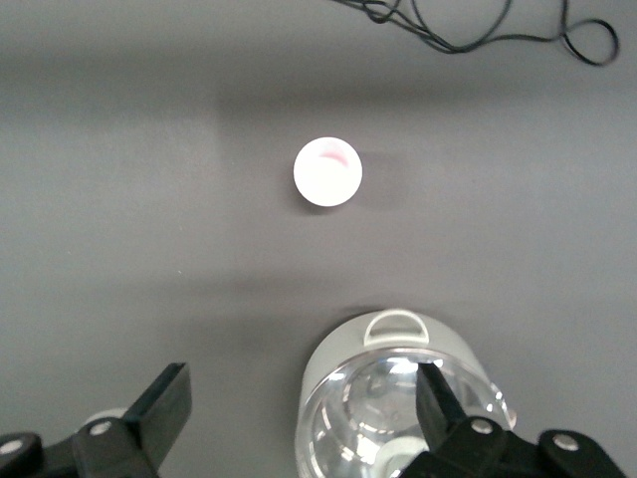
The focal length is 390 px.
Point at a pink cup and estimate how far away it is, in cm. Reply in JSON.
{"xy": [328, 171], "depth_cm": 50.9}
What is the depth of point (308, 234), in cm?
53.1
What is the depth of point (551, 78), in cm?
48.9
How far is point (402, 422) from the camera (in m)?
0.54
